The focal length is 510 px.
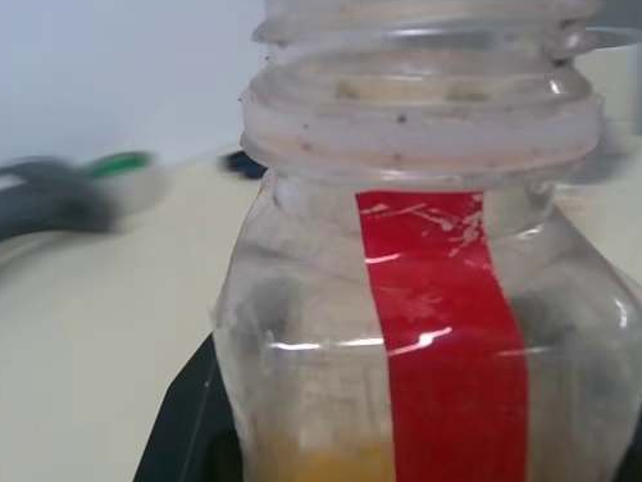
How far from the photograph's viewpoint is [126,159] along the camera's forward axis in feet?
1.892

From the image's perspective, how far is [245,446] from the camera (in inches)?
2.45

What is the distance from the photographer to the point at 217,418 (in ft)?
0.213

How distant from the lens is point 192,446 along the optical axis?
0.062 m
